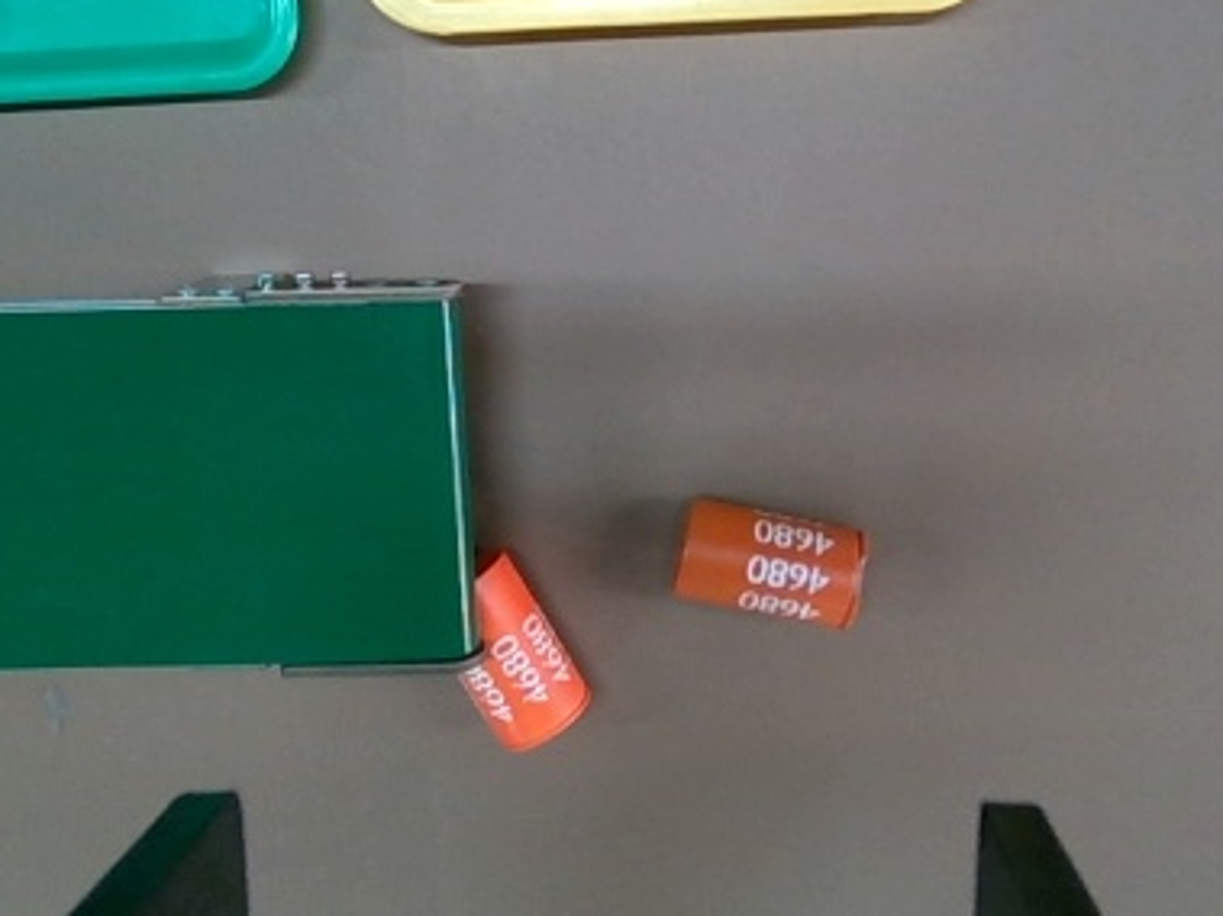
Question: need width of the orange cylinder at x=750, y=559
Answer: 1.8 inches or so.

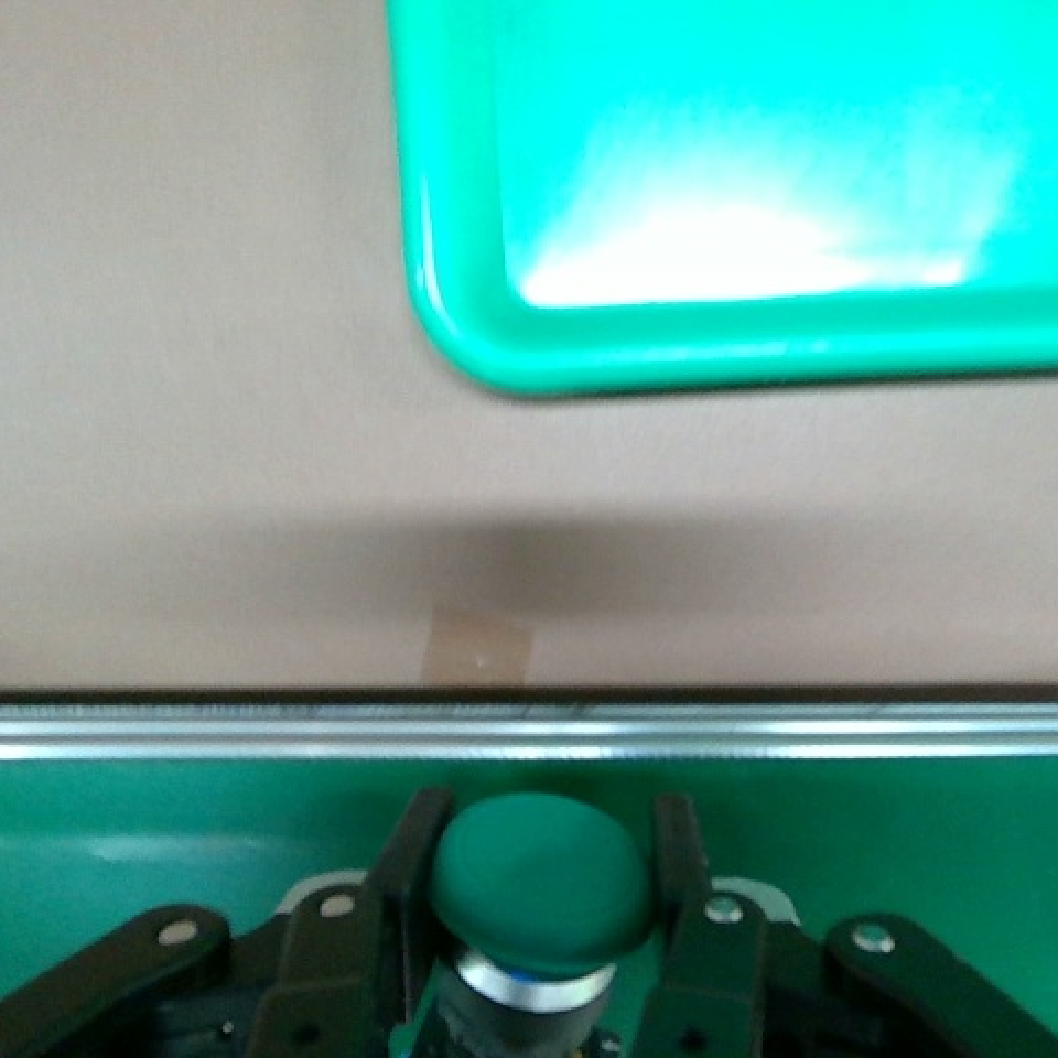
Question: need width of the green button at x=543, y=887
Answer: 1.3 inches or so.

